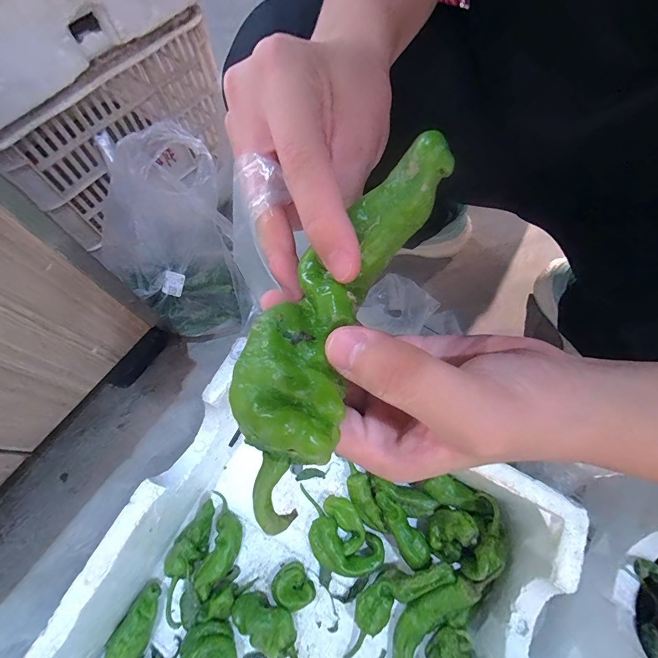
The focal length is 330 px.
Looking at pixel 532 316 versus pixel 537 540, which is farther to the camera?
pixel 532 316

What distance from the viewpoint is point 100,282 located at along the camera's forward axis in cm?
62.0

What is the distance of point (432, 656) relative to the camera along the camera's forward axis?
397 millimetres

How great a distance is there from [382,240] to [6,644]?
0.74 meters

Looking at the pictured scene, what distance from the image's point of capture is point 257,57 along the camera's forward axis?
12.7 centimetres

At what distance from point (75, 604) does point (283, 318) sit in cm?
42.4

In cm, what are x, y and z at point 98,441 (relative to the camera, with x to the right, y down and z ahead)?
(-39.4, 19.3, 57.1)

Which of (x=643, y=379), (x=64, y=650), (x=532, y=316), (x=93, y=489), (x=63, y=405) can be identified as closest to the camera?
(x=643, y=379)

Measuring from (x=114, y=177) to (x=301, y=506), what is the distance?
530 mm

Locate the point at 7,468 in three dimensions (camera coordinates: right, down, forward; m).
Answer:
(-0.433, 0.188, 0.449)

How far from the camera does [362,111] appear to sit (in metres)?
0.15

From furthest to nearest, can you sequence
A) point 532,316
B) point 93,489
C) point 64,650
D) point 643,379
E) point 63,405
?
point 532,316, point 93,489, point 63,405, point 64,650, point 643,379

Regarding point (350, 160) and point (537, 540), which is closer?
point (350, 160)

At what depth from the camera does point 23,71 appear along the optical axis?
15.74 inches

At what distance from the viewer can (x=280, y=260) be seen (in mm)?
150

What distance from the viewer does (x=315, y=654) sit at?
416 mm

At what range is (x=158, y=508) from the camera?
38.8 cm

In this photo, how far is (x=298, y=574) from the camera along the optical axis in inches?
17.18

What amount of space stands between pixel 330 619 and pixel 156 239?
0.59 metres

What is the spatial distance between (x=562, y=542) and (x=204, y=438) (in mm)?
426

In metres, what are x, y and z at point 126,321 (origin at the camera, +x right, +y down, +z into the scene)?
(-0.299, -0.010, 0.492)

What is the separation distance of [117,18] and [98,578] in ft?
2.24

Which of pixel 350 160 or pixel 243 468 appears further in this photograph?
pixel 243 468
